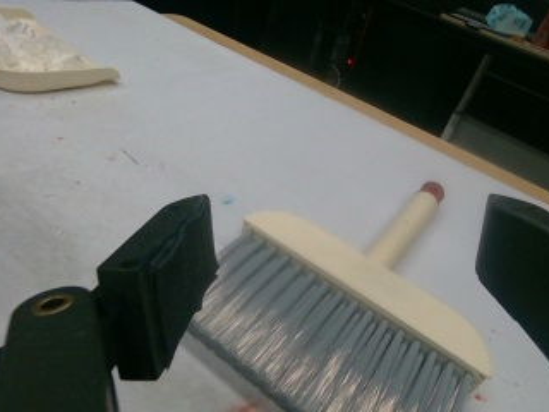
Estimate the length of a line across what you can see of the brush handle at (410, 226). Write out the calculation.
True span ≈ 2.0 cm
Endpoints: (398, 216), (419, 234)
Span in the image = √((419 − 398)² + (234 − 216)²) = 28 px
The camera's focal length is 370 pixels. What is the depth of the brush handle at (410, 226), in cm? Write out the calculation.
Depth = focal length × true span ÷ span in the image = 370 × 2.0 ÷ 28 = 26.4 cm
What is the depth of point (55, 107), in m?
0.312
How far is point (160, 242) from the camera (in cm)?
7.2
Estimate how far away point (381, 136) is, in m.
0.443
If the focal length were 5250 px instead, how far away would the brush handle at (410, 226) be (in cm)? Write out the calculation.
Depth = focal length × true span ÷ span in the image = 5250 × 2.0 ÷ 28 = 375.0 cm
